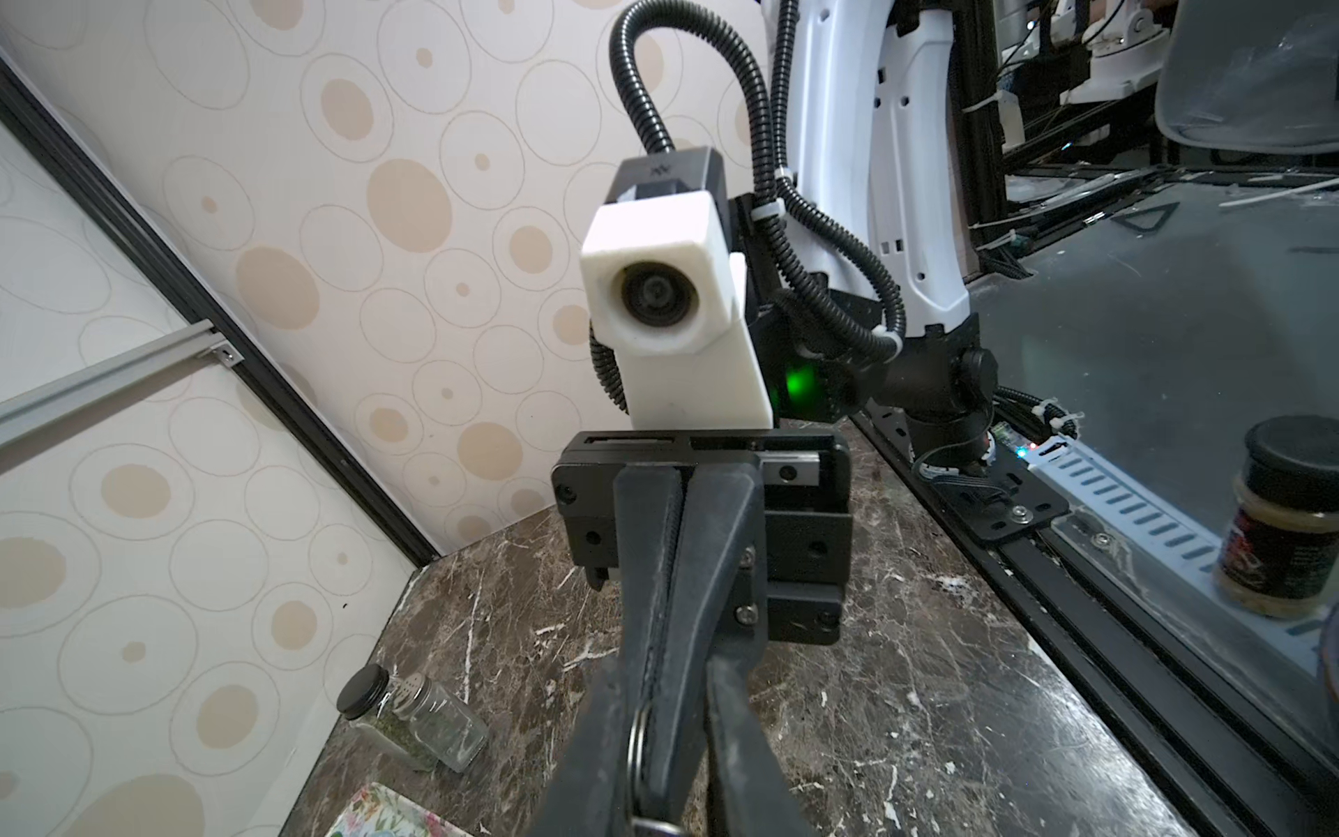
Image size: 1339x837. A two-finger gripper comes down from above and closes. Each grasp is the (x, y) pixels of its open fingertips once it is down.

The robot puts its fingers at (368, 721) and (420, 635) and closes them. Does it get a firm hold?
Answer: No

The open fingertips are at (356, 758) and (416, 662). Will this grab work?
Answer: Yes

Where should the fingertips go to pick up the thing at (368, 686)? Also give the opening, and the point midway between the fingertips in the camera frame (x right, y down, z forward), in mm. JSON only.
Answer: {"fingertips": [[368, 752], [414, 663]], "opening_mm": 77, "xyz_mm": [-249, 245, 430]}

